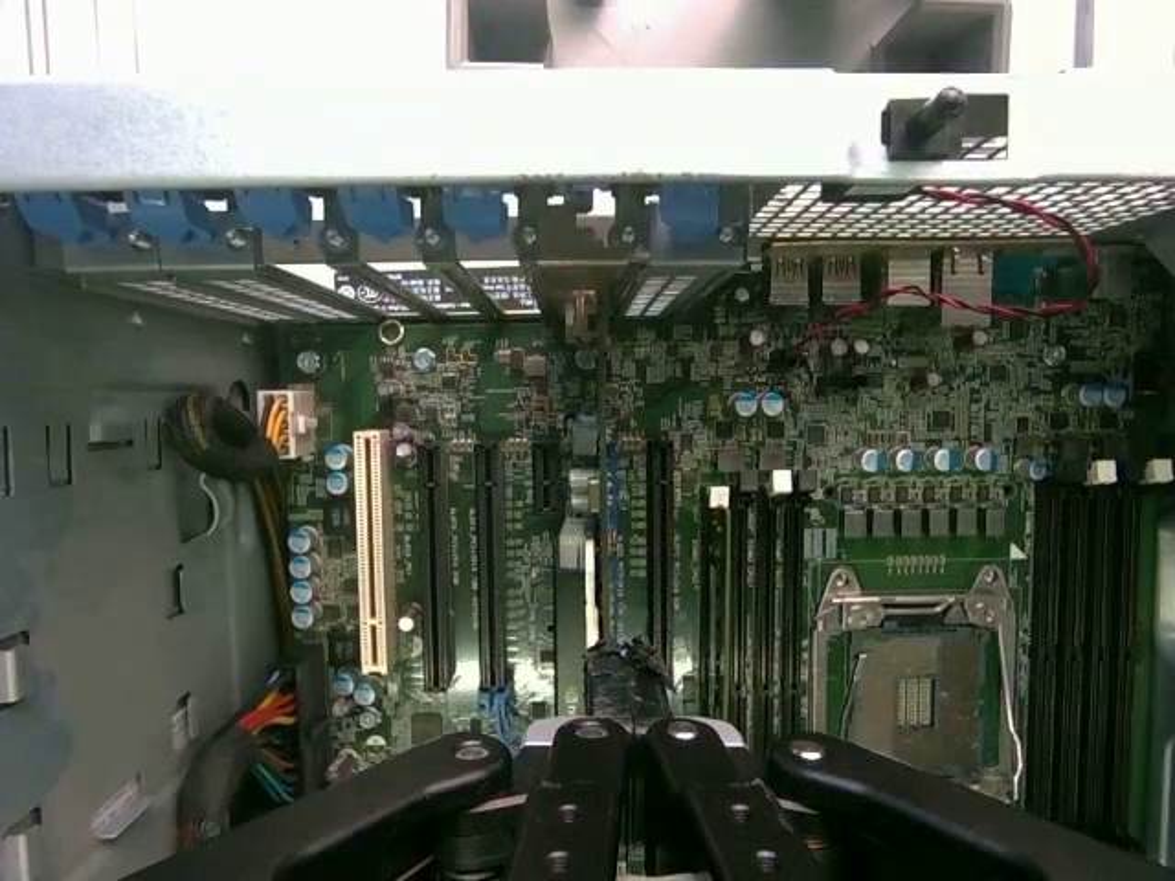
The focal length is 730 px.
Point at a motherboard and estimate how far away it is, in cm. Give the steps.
Location: (858, 531)
Endpoints: (293, 581), (1142, 537)
Span in pixels = sqrt((1142 - 293)**2 + (581 - 537)**2) = 850 px
Real span ~ 31.0 cm
Distance from the camera = focal length * real span / span in pixels = 730 * 31.0 / 850 = 26.6 cm
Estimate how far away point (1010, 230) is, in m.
0.216
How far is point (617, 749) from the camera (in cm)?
10.4
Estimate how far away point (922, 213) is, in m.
0.192
